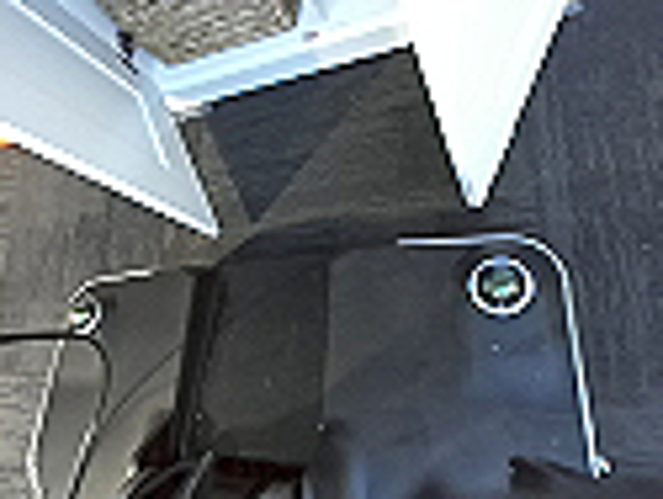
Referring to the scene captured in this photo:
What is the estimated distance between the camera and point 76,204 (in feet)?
3.471

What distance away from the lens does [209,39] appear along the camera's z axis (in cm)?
86.0

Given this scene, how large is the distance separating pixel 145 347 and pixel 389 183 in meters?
0.475

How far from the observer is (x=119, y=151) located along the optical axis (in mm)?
659

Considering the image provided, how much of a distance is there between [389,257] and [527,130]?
15.59 inches

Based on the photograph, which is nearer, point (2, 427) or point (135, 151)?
point (135, 151)

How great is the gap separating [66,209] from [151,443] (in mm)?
785

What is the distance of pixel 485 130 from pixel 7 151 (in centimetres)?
126.4

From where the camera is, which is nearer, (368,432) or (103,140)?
(368,432)

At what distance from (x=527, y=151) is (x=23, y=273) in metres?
1.121

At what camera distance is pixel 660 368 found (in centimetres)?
61.3

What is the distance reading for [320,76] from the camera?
0.910m

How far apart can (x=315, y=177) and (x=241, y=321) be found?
1.199 ft

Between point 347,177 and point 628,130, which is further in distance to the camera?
point 347,177

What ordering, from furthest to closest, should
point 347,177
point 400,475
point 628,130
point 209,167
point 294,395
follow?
point 209,167 > point 347,177 > point 628,130 > point 294,395 > point 400,475

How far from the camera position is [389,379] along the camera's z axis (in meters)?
0.458

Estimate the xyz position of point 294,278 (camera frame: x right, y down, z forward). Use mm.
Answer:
(-48, 37, 590)

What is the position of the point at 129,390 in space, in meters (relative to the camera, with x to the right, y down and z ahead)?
(-0.255, 0.178, 0.563)

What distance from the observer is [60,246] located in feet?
3.425

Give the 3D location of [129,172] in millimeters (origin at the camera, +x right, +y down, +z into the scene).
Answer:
(-293, -112, 650)

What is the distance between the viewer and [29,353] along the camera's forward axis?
997mm

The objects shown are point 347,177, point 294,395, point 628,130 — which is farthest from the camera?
point 347,177

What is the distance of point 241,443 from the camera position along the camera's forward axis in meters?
0.510
